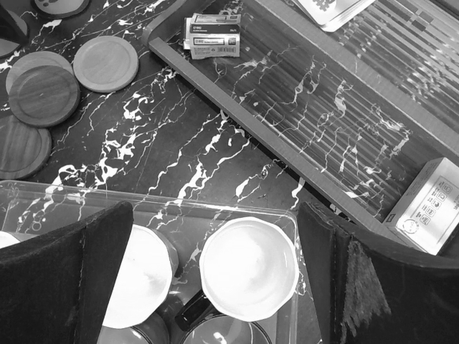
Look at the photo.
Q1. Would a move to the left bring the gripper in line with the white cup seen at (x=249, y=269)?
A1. nope

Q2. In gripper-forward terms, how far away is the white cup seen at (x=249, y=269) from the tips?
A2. 0.013 m ahead.

